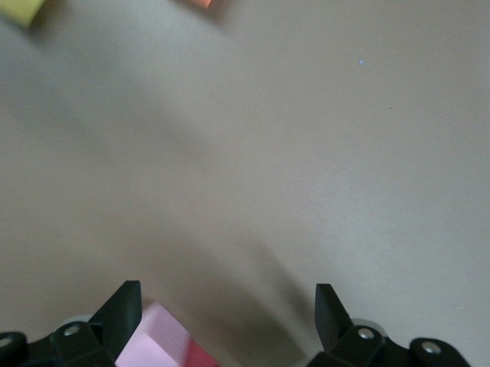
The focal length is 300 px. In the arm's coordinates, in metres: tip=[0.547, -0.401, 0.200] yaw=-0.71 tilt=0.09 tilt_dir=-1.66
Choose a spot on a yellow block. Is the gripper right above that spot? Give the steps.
Yellow block: at (23, 14)
Where the gripper would land: (230, 211)
Gap right in the picture ≈ -0.208 m
Gap up in the picture ≈ 0.218 m
Picture right, in the arm's axes = (cos(yaw), sin(yaw)) = (cos(-0.71), sin(-0.71)) = (0.758, -0.652)
Picture up, in the arm's axes = (-sin(yaw), cos(yaw)) = (0.652, 0.758)
Move = gap right · picture right + gap up · picture up = -0.208 · (0.758, -0.652) + 0.218 · (0.652, 0.758) = (-0.016, 0.301) m
New position = tip + move = (0.547, -0.401) + (-0.016, 0.301) = (0.531, -0.100) m
Distance to move = √((-0.016)² + 0.301²) = 0.301 m
Lined up (within 0.02 m)? 0.301 ≥ 0.02, so no
